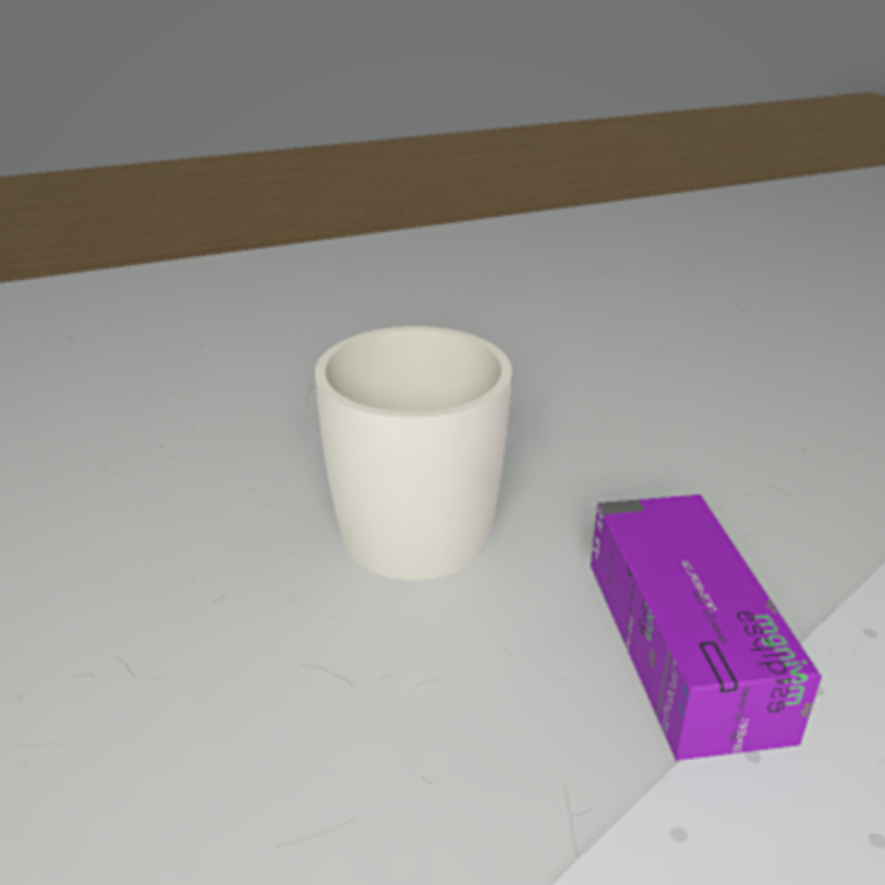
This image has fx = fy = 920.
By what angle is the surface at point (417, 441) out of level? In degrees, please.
89°
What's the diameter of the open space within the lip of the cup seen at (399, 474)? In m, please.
0.064 metres
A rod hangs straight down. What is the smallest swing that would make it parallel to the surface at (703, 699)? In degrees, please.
1°
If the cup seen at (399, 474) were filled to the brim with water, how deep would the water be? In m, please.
0.072 metres
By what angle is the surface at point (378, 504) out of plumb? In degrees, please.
5°
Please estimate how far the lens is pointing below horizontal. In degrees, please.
32°
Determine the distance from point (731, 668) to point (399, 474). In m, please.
0.124 metres
